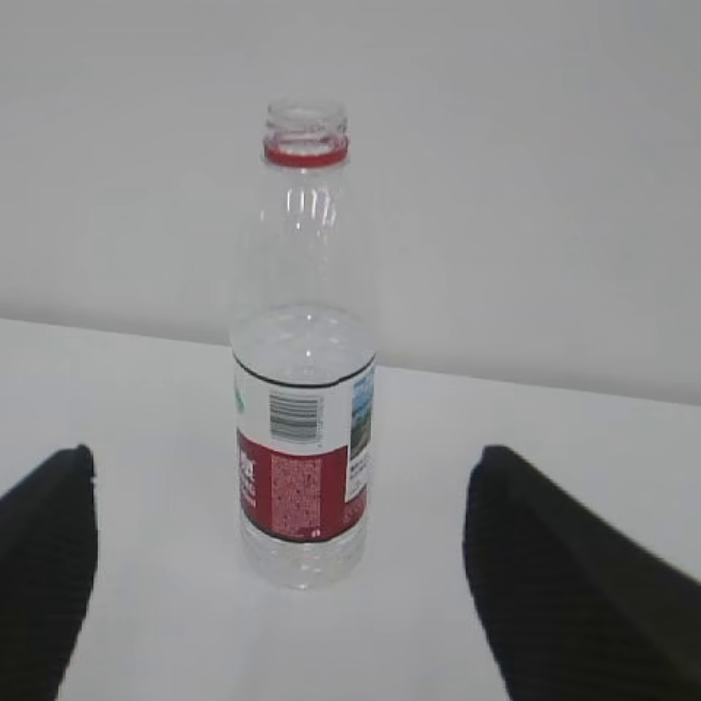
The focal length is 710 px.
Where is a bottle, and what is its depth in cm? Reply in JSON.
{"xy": [301, 335], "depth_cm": 28.1}
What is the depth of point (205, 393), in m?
0.49
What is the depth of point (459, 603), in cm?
34.3
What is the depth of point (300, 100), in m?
0.44
